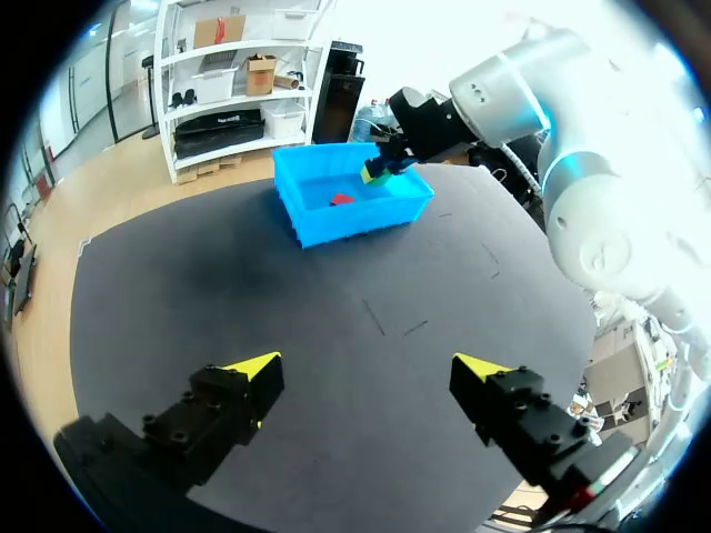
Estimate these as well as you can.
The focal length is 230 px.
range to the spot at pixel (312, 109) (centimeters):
142.0
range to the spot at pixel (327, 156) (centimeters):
37.9
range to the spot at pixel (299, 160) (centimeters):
35.5
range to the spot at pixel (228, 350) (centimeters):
21.9
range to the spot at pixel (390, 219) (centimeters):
36.9
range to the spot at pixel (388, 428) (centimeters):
21.7
